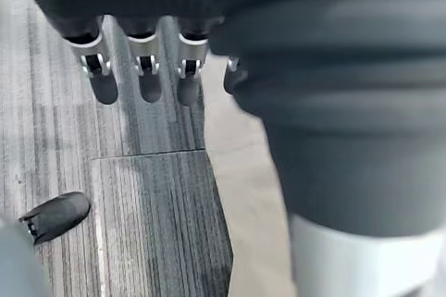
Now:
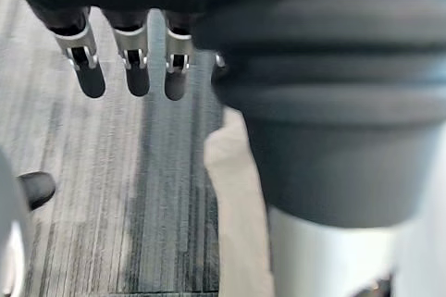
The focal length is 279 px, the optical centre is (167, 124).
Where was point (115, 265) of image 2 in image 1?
[117, 135]
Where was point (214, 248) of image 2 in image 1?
[199, 117]
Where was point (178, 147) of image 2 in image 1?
hidden
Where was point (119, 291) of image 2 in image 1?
[125, 155]
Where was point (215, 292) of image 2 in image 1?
[205, 150]
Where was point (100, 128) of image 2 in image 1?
hidden
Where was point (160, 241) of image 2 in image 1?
[153, 115]
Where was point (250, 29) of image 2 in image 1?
on the gripper
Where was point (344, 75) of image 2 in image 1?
on the gripper
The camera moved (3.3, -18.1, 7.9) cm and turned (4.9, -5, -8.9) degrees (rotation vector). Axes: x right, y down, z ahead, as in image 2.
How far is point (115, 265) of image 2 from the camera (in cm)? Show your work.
Same point in image 1: (117, 135)
Lens distortion: small
Corrected for the turn = (117, 135) rotated by (-4.9, 5, 8.9) degrees = (139, 153)
Parallax in y = 153 − 265 = -112 px
Pixels from centre = 153 − 124 = 29 px
Depth = (focal length × move down − pixels from centre × move ahead) ÷ parallax = (279 × (-18.1) − 29 × 7.9) ÷ (-112) = (-5049.9 − 229.1) ÷ (-112) = -5279 ÷ (-112) = 47.1 cm
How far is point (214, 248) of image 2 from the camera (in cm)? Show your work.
Same point in image 1: (199, 117)
Lens distortion: small
Corrected for the turn = (199, 117) rotated by (-4.9, 5, 8.9) degrees = (223, 148)
Parallax in y = 148 − 248 = -100 px
Pixels from centre = 148 − 124 = 24 px
Depth = (focal length × move down − pixels from centre × move ahead) ÷ parallax = (279 × (-18.1) − 24 × 7.9) ÷ (-100) = (-5049.9 − 189.6) ÷ (-100) = -5239.5 ÷ (-100) = 52.4 cm
